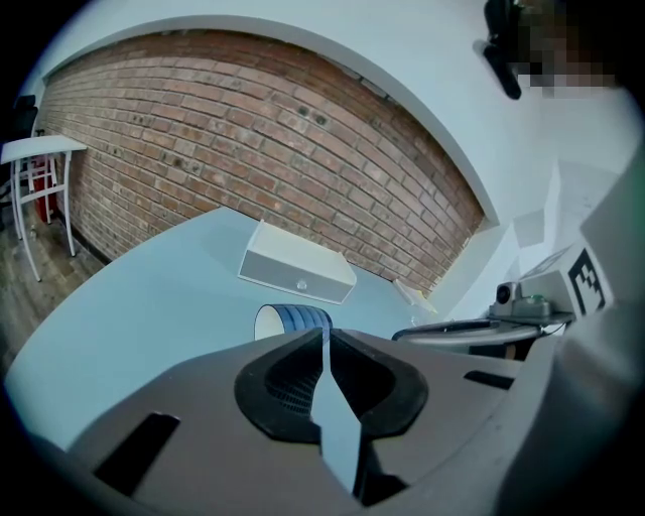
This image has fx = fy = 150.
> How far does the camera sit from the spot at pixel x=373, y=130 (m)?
0.456 metres
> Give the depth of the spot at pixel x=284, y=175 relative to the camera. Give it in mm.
495 millimetres
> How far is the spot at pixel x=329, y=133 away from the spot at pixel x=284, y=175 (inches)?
8.6 inches
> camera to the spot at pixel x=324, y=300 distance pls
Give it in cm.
34.0 centimetres
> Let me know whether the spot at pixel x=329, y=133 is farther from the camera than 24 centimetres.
yes
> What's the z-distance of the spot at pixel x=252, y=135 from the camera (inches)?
16.3 inches
